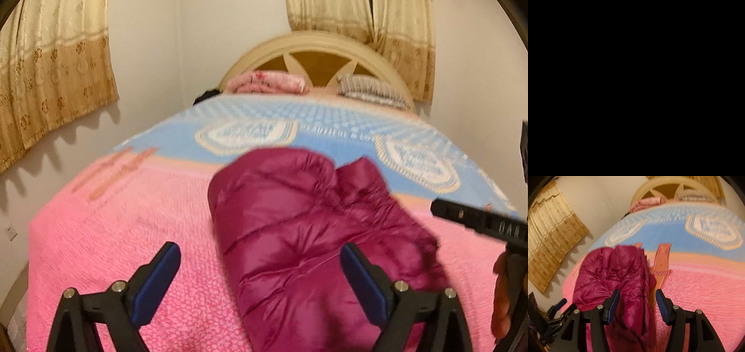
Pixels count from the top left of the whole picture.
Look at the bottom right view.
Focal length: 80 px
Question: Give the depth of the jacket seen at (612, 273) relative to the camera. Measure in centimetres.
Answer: 15.4 cm

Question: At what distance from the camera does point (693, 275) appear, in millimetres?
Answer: 158 mm

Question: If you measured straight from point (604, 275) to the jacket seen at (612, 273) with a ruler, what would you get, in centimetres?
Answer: 2.4 cm

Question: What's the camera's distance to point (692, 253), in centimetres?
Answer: 19.7 cm

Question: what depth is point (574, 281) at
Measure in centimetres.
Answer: 39.7 cm

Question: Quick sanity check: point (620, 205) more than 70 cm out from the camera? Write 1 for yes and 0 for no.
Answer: 1

